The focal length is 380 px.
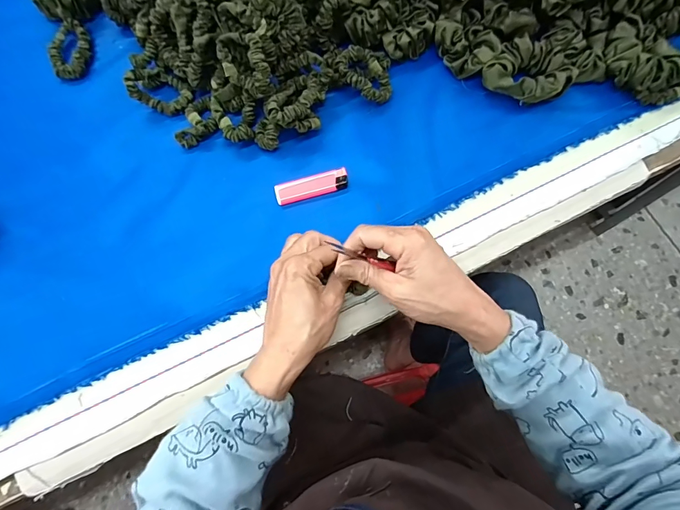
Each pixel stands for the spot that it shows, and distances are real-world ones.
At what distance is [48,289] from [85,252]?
5.0 cm

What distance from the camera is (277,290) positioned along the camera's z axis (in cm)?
32.7

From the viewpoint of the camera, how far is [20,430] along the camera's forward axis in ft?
1.234

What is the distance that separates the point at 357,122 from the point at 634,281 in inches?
46.45

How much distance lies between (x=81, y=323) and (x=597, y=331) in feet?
4.150

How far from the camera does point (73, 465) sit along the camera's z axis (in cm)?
37.0

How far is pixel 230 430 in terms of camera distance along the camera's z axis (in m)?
0.296

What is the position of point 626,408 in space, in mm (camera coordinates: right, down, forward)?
(235, 126, 302)

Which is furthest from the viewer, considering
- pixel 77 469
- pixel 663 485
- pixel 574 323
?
pixel 574 323

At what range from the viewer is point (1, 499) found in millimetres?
372

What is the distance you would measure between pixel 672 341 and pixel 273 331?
133.5 cm

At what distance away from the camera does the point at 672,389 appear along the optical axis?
1.061 m

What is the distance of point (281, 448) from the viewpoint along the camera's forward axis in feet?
1.087

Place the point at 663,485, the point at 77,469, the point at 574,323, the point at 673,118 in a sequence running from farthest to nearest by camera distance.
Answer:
the point at 574,323 > the point at 673,118 > the point at 77,469 > the point at 663,485

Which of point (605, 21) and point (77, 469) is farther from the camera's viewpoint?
point (605, 21)

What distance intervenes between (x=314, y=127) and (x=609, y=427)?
0.397m

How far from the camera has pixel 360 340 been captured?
3.673 ft

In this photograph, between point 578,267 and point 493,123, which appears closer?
point 493,123

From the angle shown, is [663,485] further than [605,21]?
No

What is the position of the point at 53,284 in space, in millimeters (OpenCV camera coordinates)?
(-302, 32, 427)

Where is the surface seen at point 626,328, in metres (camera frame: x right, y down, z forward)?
(0.871, 0.223, 1.114)

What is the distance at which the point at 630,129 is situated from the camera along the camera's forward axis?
1.428ft

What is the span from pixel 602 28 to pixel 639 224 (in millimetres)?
1053
